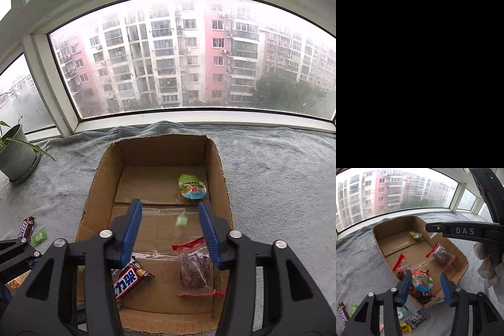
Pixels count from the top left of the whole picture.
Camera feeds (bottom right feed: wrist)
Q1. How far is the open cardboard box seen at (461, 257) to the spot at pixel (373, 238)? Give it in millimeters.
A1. about 306 millimeters

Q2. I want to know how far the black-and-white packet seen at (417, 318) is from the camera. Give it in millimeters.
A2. about 125 millimeters

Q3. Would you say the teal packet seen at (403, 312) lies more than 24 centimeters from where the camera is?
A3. no

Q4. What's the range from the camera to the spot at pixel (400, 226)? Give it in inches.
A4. about 11.0 inches

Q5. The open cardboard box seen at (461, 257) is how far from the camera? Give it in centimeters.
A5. about 20.0 centimeters

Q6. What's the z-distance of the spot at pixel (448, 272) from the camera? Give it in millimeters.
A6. about 217 millimeters

